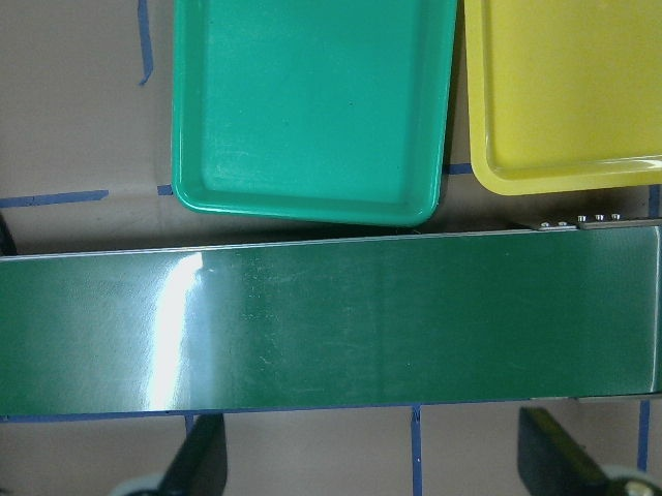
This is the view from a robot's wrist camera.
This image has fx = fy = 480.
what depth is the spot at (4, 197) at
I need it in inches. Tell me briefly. Maybe 19.5 inches.
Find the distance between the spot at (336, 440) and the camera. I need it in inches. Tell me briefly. Close to 20.5 inches.
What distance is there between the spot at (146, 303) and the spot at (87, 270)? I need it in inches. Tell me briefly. Looks like 2.4 inches.
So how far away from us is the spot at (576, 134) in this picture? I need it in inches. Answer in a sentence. The camera is 18.0 inches from the spot at (576, 134).
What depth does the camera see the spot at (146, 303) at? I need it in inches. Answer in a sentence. It's 16.9 inches away.
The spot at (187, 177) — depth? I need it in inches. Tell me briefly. 18.2 inches or so.
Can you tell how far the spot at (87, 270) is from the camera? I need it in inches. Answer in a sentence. It's 16.8 inches away.
